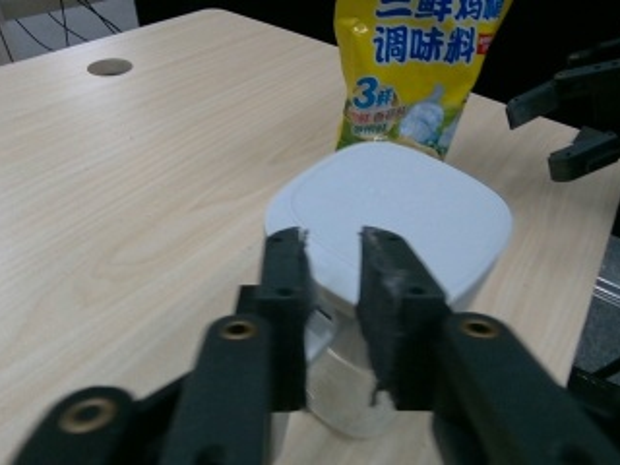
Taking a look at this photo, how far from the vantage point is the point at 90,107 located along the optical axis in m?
0.408

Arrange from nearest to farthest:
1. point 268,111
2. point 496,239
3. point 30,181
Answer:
point 496,239 < point 30,181 < point 268,111

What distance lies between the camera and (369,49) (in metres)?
0.259

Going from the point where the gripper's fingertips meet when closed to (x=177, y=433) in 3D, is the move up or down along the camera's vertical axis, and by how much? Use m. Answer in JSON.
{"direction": "down", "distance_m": 0.017}

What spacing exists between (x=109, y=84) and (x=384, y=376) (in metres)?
0.473

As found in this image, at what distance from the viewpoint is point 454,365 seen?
0.214ft

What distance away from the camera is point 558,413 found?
0.052 m

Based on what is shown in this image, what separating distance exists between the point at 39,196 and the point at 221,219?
0.136 metres

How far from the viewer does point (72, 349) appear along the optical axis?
0.220 m

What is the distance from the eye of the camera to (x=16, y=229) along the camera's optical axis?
0.913 feet

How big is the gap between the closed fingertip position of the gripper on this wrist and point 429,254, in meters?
0.037

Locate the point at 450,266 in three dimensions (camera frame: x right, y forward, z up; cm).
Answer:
(4.3, 12.9, -1.0)

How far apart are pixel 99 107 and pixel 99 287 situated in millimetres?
238

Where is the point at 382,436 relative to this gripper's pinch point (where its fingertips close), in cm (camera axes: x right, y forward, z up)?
(2.9, 9.3, -9.3)

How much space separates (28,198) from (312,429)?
0.260 m

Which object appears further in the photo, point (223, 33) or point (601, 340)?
point (601, 340)

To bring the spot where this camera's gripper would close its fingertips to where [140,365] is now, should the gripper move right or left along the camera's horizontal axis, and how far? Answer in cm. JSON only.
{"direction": "left", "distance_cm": 9.6}

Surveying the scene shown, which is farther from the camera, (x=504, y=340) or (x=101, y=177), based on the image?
(x=101, y=177)

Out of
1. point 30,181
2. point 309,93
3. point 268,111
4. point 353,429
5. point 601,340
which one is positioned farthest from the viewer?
point 601,340

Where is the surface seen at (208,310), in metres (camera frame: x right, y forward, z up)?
(-0.061, 0.249, -0.047)

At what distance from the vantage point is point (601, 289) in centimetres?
141.5

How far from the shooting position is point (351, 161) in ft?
0.580

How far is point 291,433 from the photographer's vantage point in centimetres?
20.2

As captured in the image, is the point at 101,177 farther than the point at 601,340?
No

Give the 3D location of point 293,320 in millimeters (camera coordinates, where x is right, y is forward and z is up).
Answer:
(-3, 77, -16)

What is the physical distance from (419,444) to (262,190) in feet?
0.700

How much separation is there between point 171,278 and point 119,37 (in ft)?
1.437
